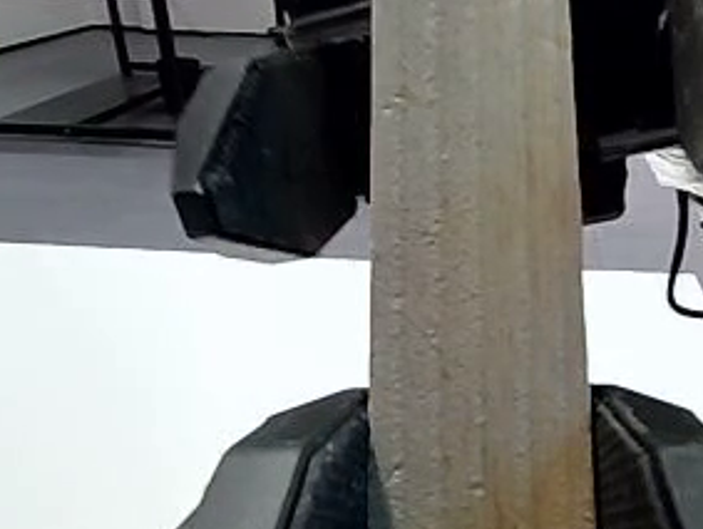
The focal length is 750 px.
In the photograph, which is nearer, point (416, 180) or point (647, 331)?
point (416, 180)

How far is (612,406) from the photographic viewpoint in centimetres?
8.7

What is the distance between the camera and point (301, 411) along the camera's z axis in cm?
9.4

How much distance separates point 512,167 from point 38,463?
414 millimetres

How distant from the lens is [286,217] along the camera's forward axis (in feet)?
0.436

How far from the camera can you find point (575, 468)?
0.280 feet

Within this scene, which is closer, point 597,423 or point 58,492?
point 597,423

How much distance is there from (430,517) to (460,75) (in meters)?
0.060

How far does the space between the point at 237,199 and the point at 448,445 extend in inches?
2.05

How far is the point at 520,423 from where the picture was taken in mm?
89

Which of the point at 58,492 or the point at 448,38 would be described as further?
the point at 58,492

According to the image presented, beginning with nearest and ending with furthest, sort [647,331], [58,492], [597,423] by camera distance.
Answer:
[597,423]
[58,492]
[647,331]

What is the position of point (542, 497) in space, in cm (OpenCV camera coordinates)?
(2.3, 2.8, 8.5)

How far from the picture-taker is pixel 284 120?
13.8 cm

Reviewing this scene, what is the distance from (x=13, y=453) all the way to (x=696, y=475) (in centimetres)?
45.7

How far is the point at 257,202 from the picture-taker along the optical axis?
0.407 feet

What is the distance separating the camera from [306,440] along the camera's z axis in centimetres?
8.1

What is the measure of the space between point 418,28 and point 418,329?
0.144ft

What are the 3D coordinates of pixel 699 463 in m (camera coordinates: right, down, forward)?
(0.034, 0.019, 0.068)

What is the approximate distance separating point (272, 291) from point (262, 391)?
0.467ft

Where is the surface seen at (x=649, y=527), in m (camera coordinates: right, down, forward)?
(0.028, 0.024, 0.065)

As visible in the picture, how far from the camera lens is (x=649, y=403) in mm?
86

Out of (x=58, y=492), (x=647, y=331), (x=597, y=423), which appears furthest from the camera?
(x=647, y=331)
